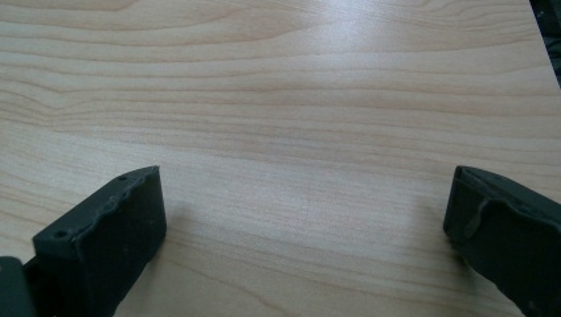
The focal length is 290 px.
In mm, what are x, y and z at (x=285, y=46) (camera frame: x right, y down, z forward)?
(2, -53, 137)

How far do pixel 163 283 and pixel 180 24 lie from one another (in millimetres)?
123

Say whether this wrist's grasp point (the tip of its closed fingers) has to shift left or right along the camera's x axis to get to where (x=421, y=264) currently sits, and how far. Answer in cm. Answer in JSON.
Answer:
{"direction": "right", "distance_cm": 3.7}

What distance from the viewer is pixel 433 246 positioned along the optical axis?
0.305 ft

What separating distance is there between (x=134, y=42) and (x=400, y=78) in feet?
0.420

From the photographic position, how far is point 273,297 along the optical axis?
0.293ft

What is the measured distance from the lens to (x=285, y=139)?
11.4 cm

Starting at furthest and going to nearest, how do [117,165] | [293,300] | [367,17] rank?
[367,17] → [117,165] → [293,300]

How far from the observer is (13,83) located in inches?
5.21

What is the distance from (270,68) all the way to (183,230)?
0.261 feet

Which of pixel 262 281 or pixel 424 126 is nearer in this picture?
pixel 262 281

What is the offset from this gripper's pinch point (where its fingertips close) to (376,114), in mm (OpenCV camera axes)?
(31, -25, 6)

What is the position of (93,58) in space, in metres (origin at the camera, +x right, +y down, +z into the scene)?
(-0.090, -0.048, 0.138)

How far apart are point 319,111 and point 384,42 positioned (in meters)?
0.051

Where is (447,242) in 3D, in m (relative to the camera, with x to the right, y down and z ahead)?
(0.051, 0.026, 0.087)

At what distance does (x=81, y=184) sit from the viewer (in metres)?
0.109

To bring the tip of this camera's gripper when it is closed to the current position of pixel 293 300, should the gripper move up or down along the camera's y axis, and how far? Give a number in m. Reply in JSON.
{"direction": "down", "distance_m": 0.038}

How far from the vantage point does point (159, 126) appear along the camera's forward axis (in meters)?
0.119

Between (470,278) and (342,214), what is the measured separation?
4.1 cm

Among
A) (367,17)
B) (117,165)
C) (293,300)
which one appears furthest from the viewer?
(367,17)

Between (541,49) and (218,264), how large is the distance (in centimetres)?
16.9

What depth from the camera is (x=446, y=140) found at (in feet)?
0.369

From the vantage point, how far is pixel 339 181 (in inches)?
4.15

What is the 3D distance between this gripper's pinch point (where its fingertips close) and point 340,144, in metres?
0.019

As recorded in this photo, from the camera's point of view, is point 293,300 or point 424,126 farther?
point 424,126

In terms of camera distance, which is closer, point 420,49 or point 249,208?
point 249,208

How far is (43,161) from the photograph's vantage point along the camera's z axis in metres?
0.113
